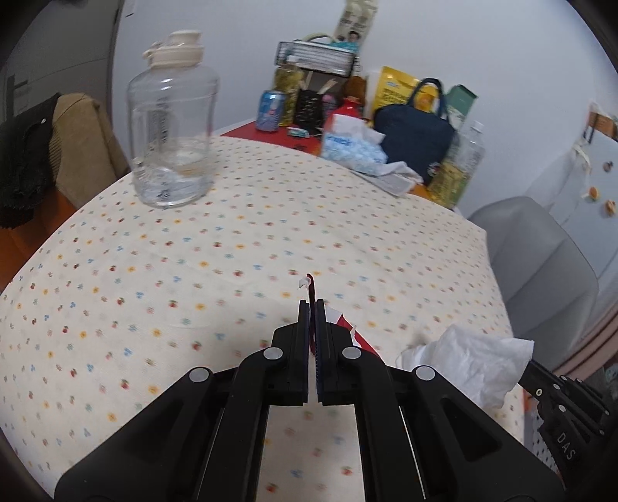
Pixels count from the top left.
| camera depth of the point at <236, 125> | 0.595m |
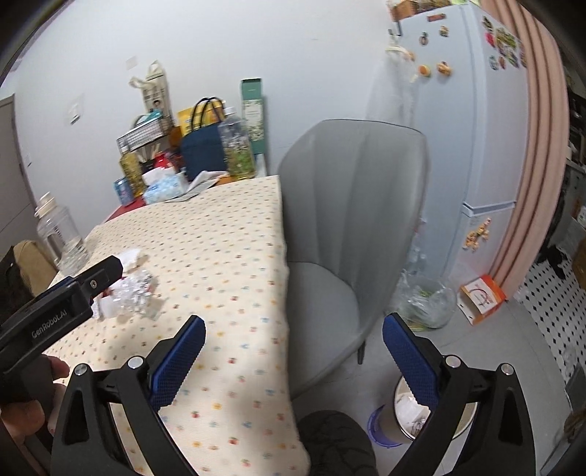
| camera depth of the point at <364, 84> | 0.832m |
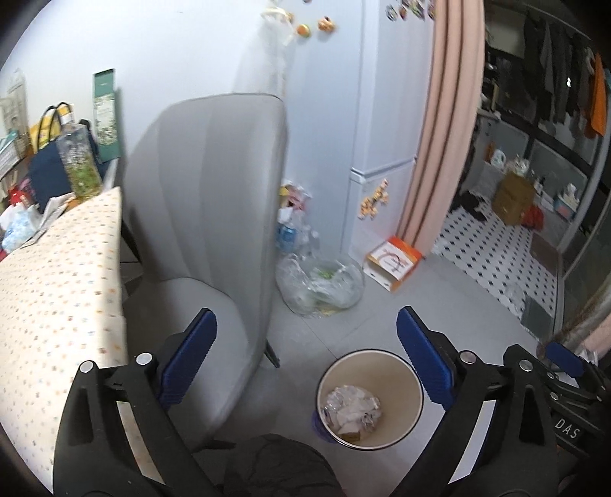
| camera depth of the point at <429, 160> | 0.942m |
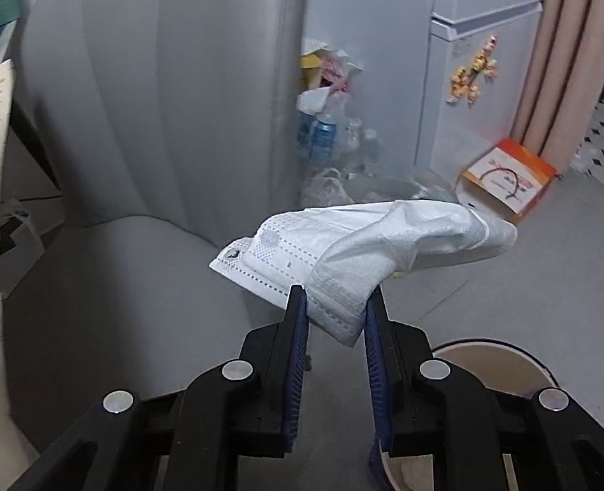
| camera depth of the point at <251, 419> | 0.071m |
